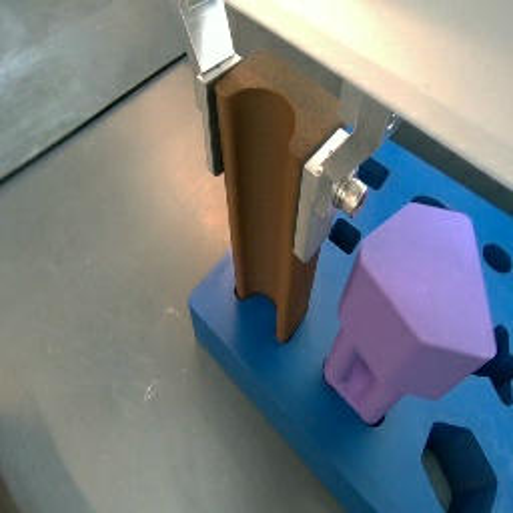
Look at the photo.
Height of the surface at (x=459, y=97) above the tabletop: 216 mm
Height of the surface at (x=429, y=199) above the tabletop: 47 mm
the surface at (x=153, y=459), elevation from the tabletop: 0 mm
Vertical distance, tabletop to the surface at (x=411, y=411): 50 mm
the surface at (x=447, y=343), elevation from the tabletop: 150 mm
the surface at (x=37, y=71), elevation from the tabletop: 46 mm
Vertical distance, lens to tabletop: 253 mm
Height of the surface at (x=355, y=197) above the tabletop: 176 mm
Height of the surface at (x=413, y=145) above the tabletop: 32 mm
